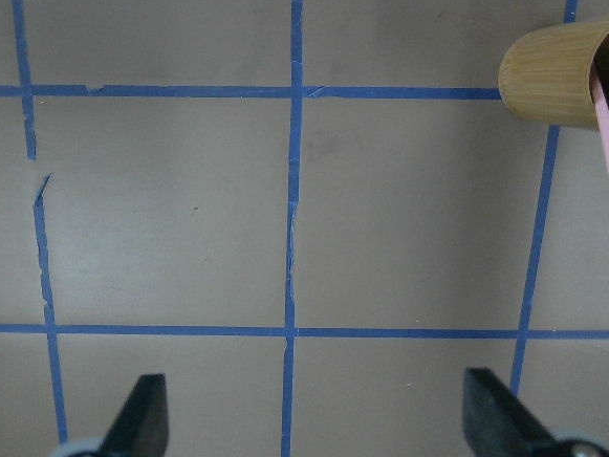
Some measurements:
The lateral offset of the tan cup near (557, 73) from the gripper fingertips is 18.7cm to the right.
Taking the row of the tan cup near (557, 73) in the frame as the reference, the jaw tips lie below it.
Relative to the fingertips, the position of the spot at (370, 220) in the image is higher.
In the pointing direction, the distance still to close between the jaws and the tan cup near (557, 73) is 20.1cm.
